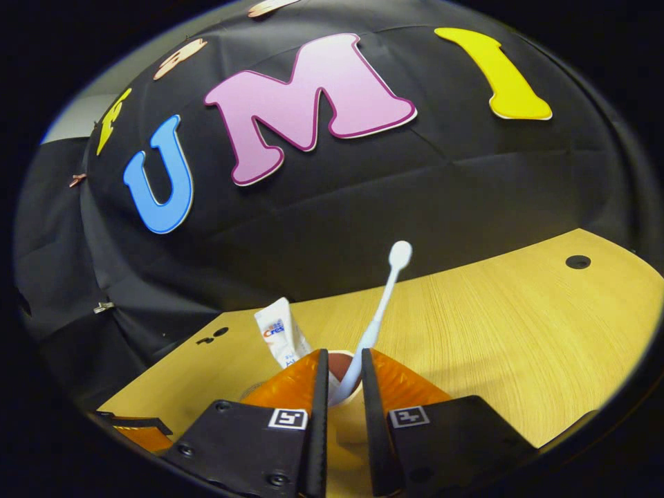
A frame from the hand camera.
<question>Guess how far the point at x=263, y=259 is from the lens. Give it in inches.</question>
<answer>18.8 inches</answer>
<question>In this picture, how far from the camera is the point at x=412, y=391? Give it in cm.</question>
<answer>8.0 centimeters</answer>
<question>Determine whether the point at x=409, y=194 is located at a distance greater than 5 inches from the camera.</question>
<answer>yes</answer>
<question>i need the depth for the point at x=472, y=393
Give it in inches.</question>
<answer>5.1 inches</answer>
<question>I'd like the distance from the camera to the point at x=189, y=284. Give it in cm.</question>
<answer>57.0 centimeters</answer>
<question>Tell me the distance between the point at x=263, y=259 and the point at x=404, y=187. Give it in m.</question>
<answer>0.335 meters</answer>
